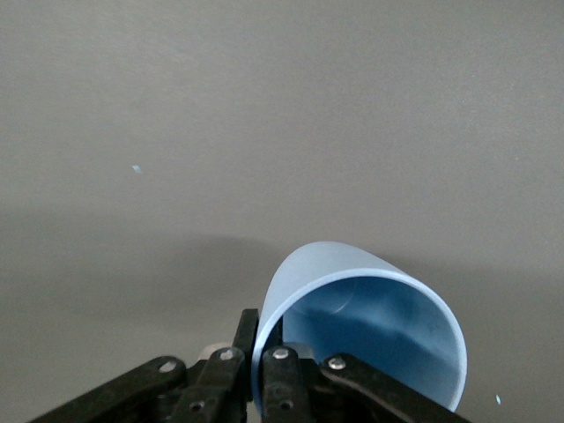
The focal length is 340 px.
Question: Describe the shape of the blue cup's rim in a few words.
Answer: round, like a circle

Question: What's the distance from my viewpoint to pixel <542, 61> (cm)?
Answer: About 28.6 centimeters

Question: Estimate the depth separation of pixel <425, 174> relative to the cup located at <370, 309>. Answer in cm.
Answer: About 9.6 centimeters

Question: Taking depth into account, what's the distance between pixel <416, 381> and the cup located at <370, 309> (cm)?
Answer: About 5.4 centimeters

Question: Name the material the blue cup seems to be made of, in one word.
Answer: plastic

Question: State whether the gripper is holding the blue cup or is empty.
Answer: holding the cup

